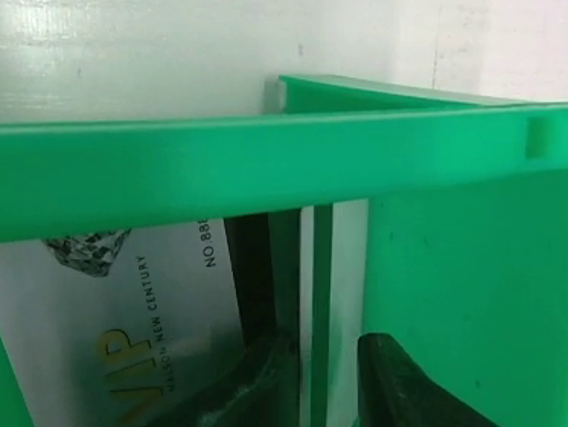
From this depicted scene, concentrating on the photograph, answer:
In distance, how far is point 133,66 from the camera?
13.6cm

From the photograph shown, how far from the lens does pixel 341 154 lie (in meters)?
0.08

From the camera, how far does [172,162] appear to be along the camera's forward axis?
0.218 feet

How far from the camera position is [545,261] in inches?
4.64

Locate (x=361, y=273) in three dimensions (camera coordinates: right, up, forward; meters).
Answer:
(0.023, -0.018, 0.178)

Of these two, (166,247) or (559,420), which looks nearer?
(559,420)

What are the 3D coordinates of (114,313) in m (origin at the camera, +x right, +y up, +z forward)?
(-0.040, -0.024, 0.143)

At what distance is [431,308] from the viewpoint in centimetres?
15.2

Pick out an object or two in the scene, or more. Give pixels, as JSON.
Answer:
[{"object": "white card", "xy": [335, 298]}]

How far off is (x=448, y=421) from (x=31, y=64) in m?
0.10

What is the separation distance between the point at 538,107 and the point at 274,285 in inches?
3.49

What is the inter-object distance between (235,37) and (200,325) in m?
0.07

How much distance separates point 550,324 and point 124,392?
0.10 m

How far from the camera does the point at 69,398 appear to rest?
0.468ft

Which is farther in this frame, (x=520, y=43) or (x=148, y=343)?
(x=520, y=43)

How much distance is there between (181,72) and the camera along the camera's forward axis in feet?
0.47

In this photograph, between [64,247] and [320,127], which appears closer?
[320,127]

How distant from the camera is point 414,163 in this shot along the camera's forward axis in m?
0.08
